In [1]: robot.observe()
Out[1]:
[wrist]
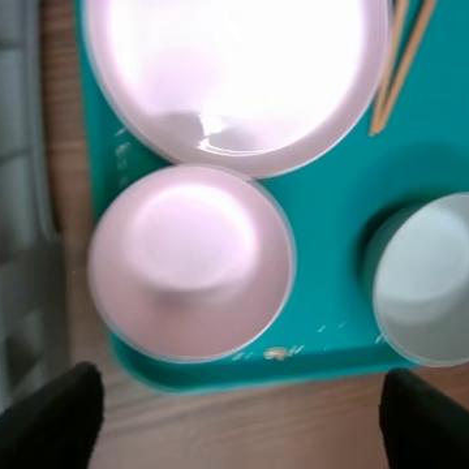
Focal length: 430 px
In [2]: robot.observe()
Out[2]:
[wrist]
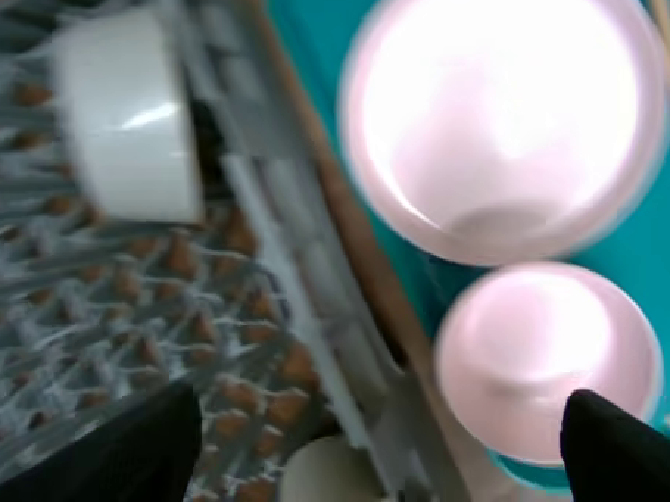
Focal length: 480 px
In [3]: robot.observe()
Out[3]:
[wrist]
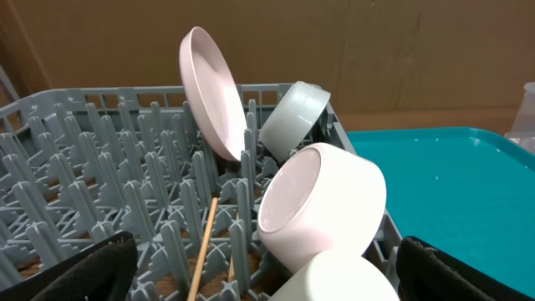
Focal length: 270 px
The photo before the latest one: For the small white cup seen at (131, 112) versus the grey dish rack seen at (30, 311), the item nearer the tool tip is the small white cup.
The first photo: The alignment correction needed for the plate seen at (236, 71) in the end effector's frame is 0.00 m to the left and 0.05 m up.
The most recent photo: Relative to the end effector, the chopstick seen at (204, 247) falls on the left.
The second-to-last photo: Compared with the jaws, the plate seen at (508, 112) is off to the right.
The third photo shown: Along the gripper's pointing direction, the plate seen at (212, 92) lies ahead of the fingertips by 0.33 m.
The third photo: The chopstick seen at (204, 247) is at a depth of 0.27 m.
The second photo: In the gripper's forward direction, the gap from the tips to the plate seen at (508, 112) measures 0.23 m.
